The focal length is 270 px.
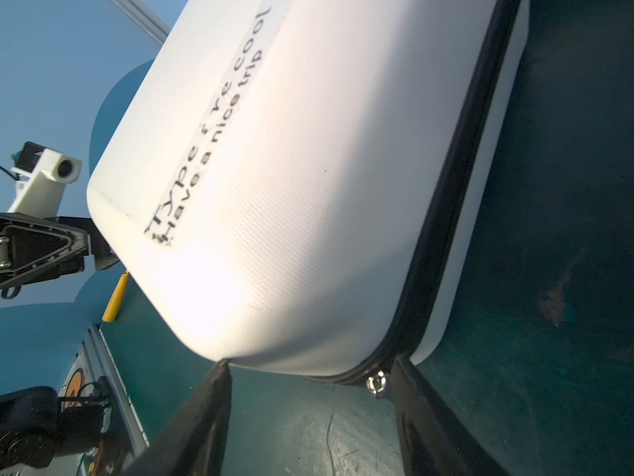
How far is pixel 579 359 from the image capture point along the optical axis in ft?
0.596

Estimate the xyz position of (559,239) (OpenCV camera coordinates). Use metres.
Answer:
(0.178, 0.000, 0.205)

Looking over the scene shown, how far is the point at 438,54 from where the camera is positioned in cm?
10.5

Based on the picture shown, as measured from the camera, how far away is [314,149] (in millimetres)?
90

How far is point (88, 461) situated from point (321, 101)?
2.194 feet

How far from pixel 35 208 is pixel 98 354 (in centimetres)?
46.3

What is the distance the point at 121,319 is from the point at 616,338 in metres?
0.756

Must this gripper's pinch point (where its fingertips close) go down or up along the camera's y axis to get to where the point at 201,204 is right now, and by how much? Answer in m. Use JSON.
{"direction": "up", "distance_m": 0.057}

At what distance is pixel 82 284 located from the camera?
26.11 inches

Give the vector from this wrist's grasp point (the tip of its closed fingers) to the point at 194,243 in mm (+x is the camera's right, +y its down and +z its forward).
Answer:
(-41, -43, 2)

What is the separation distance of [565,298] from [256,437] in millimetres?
305

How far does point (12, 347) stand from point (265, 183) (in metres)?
0.891

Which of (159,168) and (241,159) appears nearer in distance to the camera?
(241,159)

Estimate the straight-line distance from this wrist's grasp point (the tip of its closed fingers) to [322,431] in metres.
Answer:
0.203

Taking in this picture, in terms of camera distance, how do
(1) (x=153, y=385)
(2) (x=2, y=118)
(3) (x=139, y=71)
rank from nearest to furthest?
(1) (x=153, y=385) < (2) (x=2, y=118) < (3) (x=139, y=71)

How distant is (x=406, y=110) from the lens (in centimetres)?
9.8

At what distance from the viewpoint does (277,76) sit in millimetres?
102

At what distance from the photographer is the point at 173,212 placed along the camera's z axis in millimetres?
113

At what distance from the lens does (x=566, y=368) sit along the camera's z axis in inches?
7.23

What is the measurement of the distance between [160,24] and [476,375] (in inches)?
35.88

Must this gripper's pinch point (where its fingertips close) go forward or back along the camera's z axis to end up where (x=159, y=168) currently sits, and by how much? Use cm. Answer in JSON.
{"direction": "forward", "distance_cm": 3.8}

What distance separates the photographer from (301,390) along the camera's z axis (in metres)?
0.283

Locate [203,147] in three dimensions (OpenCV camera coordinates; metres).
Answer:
(-0.051, -0.038, 0.114)

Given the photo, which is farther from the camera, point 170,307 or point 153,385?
point 153,385

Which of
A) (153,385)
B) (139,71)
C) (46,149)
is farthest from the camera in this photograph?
(139,71)

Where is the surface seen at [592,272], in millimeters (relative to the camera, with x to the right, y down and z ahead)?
(185, 21, 190)

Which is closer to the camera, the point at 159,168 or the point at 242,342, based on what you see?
the point at 242,342
